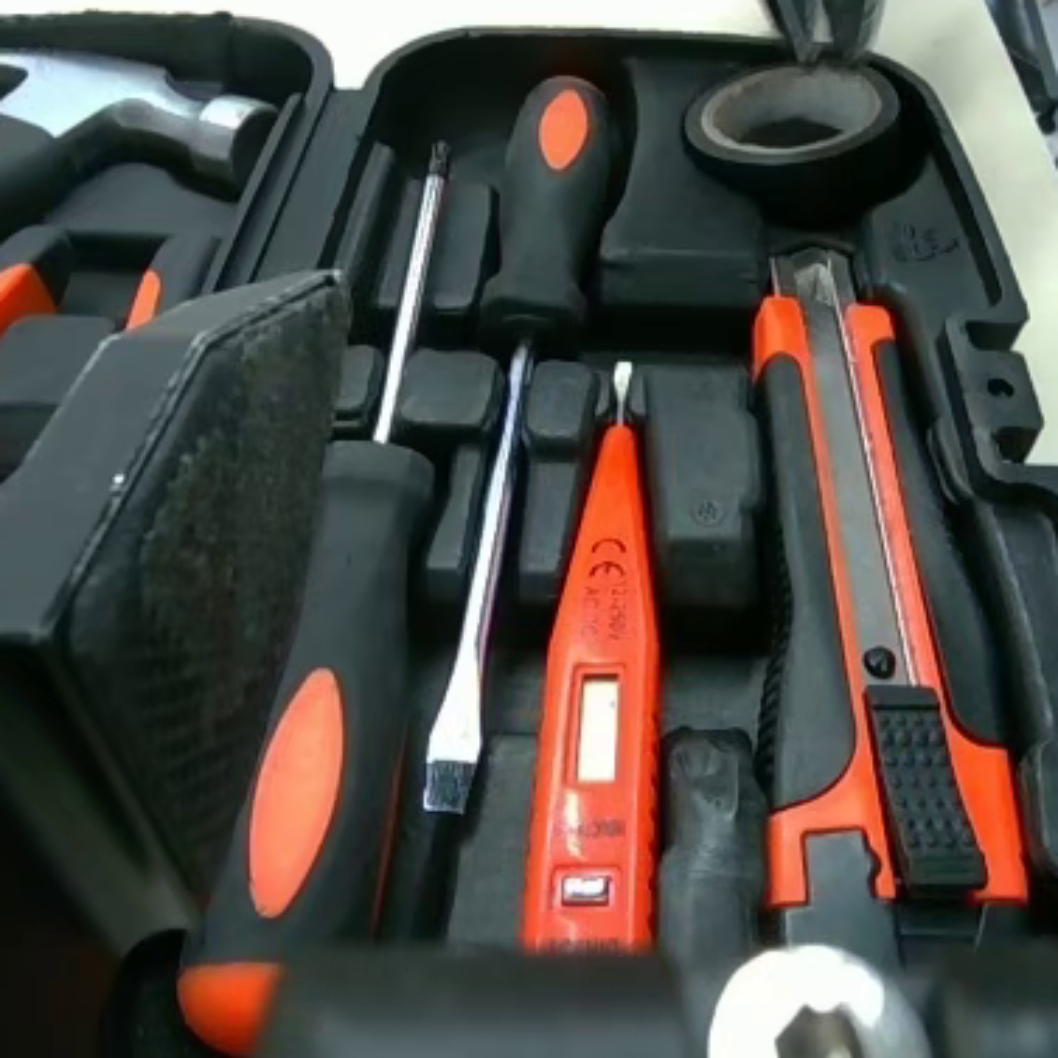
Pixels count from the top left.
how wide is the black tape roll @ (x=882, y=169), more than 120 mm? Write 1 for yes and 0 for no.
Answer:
0
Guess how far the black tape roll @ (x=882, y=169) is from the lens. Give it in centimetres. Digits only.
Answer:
26
